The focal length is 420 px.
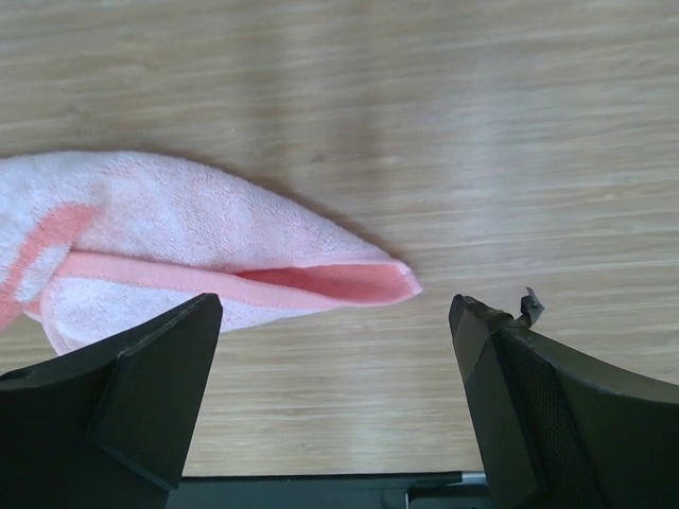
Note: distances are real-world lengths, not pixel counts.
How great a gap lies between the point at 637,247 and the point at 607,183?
46 millimetres

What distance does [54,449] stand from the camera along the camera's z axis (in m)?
0.065

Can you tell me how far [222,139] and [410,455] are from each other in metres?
0.261

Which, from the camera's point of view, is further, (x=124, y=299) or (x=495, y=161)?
(x=124, y=299)

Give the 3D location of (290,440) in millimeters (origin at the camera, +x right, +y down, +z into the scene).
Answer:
(-39, 142, 315)

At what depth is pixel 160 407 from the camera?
0.335 ft

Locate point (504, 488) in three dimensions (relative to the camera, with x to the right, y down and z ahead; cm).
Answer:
(4.0, 5.8, 10.2)

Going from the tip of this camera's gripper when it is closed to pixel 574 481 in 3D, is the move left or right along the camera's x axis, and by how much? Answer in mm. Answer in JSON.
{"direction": "right", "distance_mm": 44}

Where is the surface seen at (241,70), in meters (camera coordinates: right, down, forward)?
(-0.053, -0.098, 0.221)

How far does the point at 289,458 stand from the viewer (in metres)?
0.322

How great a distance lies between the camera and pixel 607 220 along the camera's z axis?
0.239 metres

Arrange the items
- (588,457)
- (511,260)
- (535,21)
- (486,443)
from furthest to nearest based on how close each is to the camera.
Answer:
(511,260)
(535,21)
(486,443)
(588,457)

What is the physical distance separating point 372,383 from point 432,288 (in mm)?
83

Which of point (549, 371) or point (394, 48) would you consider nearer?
point (549, 371)

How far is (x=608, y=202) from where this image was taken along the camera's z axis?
9.27 inches

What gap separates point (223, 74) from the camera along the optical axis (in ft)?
0.730

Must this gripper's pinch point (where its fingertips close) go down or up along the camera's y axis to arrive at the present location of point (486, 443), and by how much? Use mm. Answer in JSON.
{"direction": "down", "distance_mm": 35}

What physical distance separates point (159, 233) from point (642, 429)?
0.257 m

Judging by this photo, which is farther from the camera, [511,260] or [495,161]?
[511,260]

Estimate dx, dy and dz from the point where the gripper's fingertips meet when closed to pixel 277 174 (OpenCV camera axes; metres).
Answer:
(-0.034, -0.064, 0.091)

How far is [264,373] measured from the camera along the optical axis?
293 mm

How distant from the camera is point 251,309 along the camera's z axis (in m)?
0.256

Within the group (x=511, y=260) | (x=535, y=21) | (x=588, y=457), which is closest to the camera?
(x=588, y=457)

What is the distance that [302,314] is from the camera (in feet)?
0.859

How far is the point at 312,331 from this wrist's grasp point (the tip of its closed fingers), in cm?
13.4

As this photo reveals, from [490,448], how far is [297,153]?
0.178 m

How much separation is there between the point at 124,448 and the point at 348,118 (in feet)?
0.619
